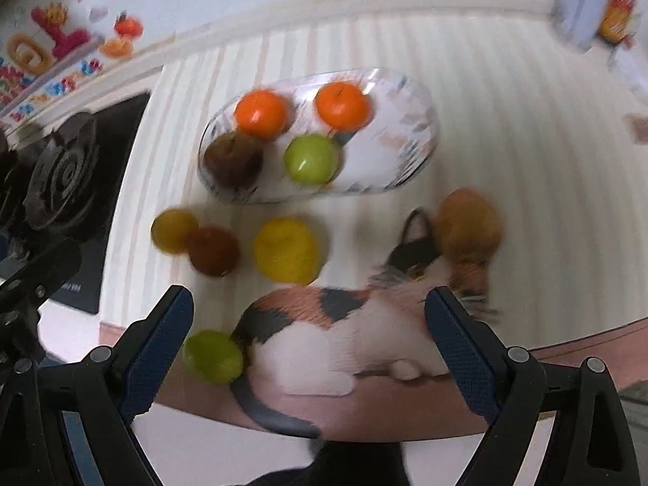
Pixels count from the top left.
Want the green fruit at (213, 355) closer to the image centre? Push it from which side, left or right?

left

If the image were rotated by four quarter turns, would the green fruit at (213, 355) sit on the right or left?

left

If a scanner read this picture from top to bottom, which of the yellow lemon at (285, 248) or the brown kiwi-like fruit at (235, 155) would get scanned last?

the yellow lemon

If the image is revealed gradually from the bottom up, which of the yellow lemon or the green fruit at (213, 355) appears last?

the yellow lemon

